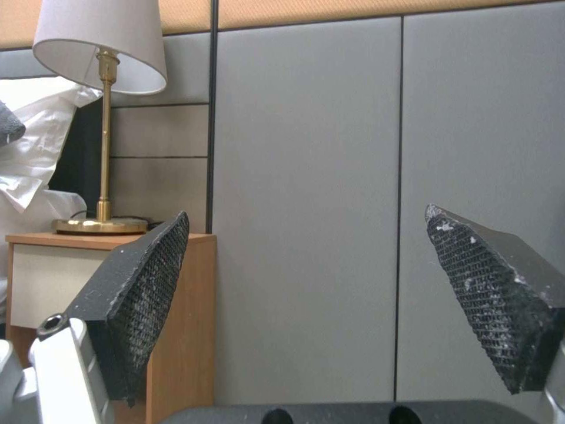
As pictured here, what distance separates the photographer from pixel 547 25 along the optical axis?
650 millimetres

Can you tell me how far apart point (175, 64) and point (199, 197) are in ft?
1.091

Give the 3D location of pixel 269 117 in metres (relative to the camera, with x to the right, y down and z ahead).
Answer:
(-0.039, -0.203, 0.828)

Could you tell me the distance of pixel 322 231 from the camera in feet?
2.735

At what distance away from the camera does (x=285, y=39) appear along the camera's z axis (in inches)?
31.98

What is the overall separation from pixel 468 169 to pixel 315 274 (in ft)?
1.499

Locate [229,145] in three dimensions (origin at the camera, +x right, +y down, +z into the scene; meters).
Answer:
(-0.163, -0.151, 0.873)

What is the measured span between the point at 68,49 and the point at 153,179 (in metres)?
0.345

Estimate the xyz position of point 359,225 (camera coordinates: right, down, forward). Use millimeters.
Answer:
(219, 30, 810)

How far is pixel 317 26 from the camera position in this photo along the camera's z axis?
799 millimetres

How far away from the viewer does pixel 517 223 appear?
71.9 centimetres

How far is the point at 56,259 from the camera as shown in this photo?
2.105ft

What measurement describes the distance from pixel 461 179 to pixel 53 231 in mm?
1080

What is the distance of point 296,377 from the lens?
848mm

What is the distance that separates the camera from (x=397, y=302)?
2.603 feet

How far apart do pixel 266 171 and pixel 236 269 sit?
0.245 metres

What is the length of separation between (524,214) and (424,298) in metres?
0.288

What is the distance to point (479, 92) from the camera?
2.258ft
